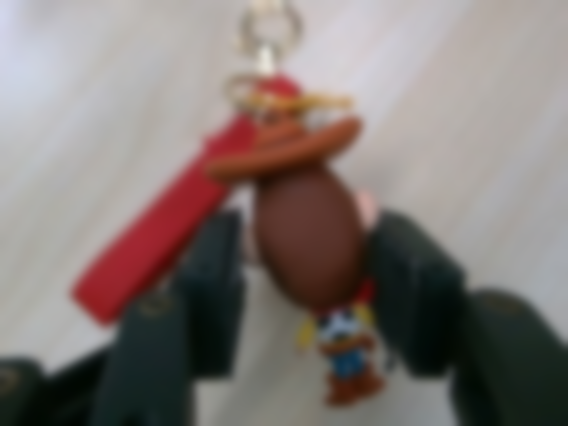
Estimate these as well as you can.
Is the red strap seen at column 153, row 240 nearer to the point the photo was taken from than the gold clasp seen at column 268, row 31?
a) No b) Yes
b
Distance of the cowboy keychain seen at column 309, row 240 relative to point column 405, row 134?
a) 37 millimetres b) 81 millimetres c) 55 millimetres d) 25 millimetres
b
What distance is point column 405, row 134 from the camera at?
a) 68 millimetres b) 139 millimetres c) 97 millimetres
b
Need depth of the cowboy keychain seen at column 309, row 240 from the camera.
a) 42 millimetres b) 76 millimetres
b
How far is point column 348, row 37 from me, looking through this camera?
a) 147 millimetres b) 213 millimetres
a
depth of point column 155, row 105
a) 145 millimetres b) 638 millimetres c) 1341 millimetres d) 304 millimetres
a
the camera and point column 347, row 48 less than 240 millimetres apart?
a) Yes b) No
a
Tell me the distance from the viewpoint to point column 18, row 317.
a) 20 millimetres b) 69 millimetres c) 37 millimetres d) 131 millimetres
d
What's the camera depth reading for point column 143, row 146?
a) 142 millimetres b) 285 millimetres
a
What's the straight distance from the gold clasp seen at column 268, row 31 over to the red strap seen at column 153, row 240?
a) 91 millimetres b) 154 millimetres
a
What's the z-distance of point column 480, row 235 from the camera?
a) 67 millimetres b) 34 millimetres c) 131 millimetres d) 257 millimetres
c
